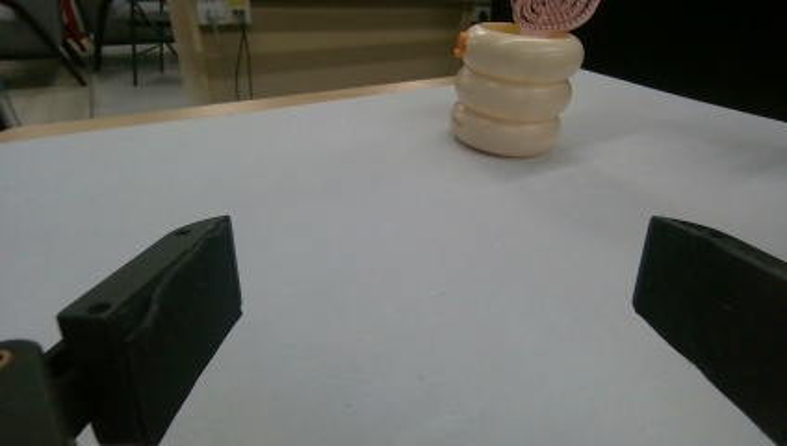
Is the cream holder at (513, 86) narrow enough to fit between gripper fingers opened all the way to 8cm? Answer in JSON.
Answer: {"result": false}
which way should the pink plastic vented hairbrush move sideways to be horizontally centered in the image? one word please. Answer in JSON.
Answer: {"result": "left"}
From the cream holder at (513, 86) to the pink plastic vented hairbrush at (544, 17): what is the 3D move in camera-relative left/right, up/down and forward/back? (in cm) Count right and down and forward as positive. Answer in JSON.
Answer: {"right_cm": 2.3, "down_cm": -5.3, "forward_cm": -0.8}
